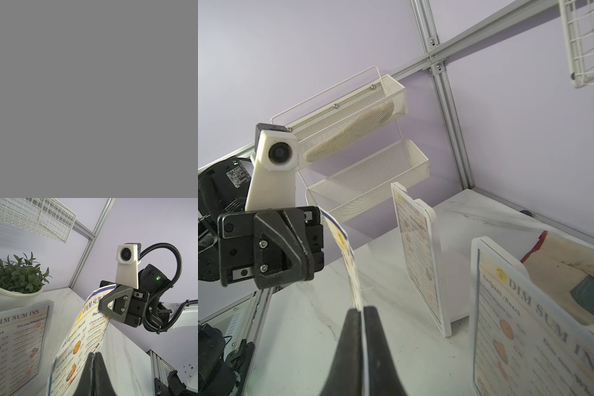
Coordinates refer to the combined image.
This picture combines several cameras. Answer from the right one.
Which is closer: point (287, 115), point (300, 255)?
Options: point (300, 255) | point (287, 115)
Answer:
point (300, 255)
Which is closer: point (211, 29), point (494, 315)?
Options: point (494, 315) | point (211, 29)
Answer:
point (494, 315)
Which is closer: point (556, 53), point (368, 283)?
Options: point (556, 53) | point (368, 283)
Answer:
point (556, 53)
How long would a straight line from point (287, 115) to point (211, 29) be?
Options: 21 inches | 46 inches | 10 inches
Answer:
10 inches
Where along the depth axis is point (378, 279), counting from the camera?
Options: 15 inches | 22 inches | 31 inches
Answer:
22 inches
